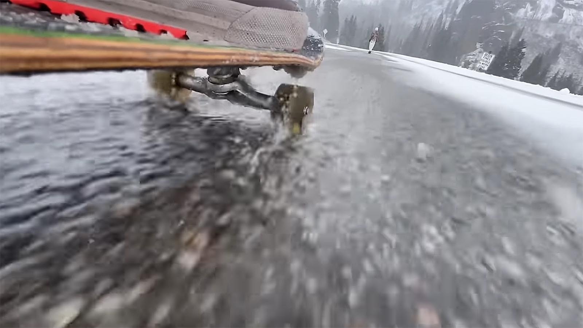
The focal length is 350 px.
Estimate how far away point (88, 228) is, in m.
0.231
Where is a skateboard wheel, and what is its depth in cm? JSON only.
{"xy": [294, 105], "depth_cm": 41.0}
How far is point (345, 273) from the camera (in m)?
0.229
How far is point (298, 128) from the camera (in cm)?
41.4
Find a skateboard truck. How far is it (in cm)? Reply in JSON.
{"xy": [247, 97], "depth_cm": 40.7}
